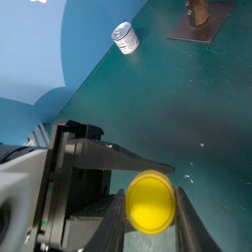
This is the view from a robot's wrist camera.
I'm wondering whether the tin can near column 125, row 38 is less wide than 170 mm.
Answer:
Yes
How far is the tin can near column 125, row 38 from where the picture was taken (mm)? Reply in plain English.
Answer:
456 mm, roughly.
how far apart the yellow lid near column 150, row 202 and the tin can near column 125, row 38
In mm, please. Reply in plain English.
Answer:
The distance is about 474 mm.
How far does the camera sit from the yellow lid near column 150, row 202 (mm)? Reply in plain English.
Answer:
Estimated at 87 mm.
